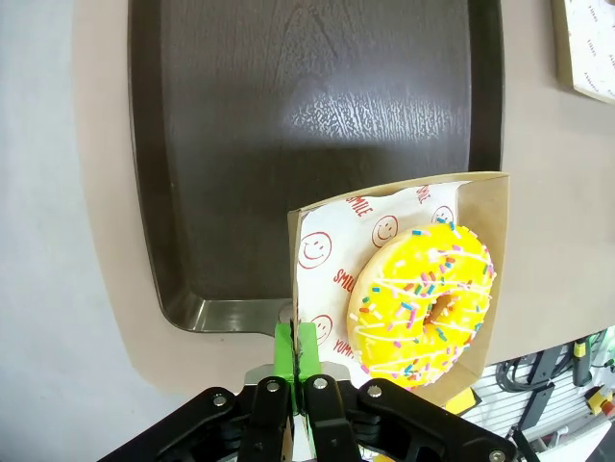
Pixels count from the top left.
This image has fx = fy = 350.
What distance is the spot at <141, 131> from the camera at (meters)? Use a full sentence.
The distance between the lens and the spot at <141, 131> is 0.230 meters.
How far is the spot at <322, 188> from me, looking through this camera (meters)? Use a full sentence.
The spot at <322, 188> lies at roughly 0.273 meters from the camera.
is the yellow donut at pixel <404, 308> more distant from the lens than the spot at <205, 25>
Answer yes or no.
no
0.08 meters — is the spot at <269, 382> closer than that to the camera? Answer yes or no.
no
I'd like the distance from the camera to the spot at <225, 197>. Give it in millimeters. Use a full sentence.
Measured from the camera, the spot at <225, 197> is 270 millimeters away.
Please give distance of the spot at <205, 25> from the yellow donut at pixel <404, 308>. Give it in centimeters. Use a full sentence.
The yellow donut at pixel <404, 308> lies at a distance from the spot at <205, 25> of about 23.7 centimeters.
